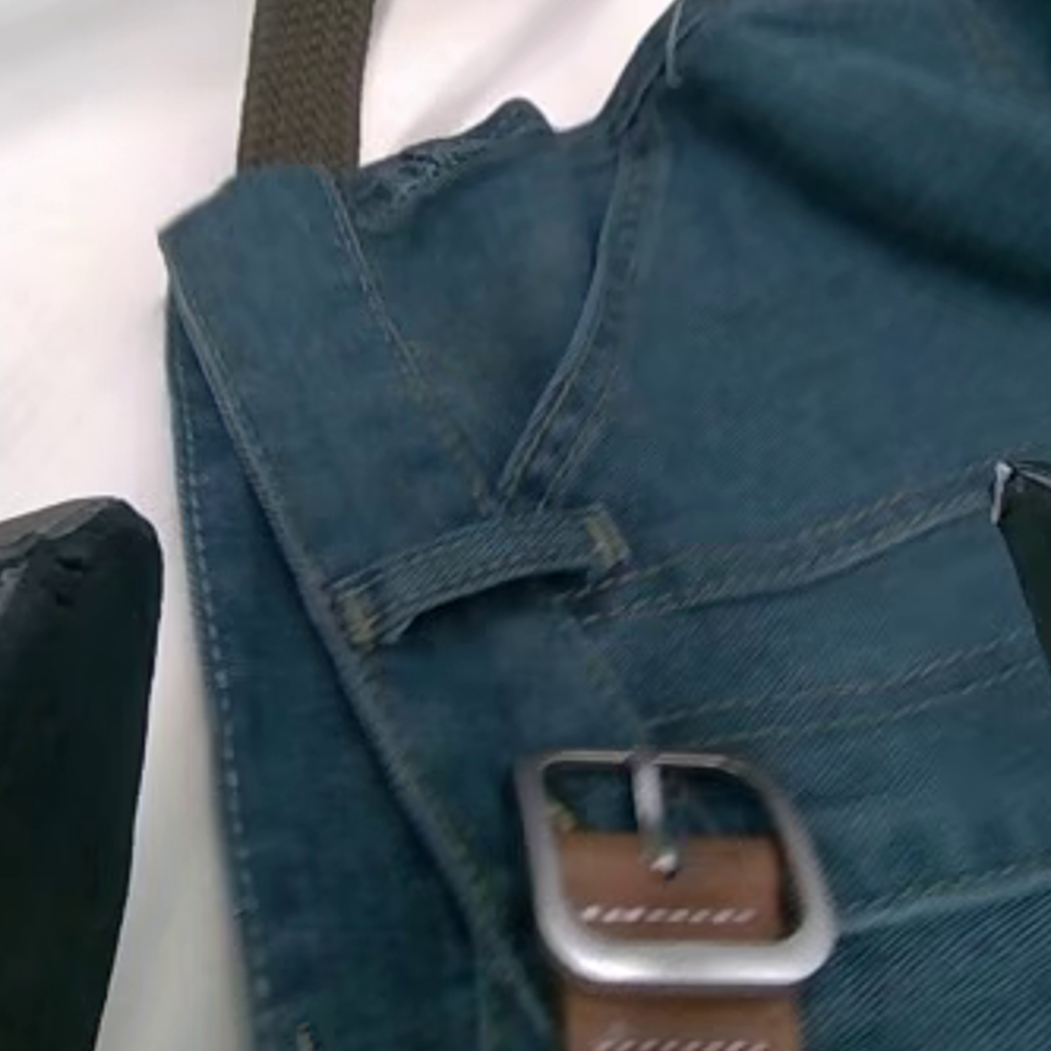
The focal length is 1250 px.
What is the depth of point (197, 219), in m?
0.276
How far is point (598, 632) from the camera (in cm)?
21.5
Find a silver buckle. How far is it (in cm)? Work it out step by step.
Position in the image: (588, 954)
Edge pixels: (531, 871), (822, 871)
Size in the image = 822 − 531 = 291 px
Real size ≈ 4.1 cm
Depth = focal length × real size ÷ size in the image = 1250 × 4.1 ÷ 291 = 17.6 cm
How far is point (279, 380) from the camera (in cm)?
25.2
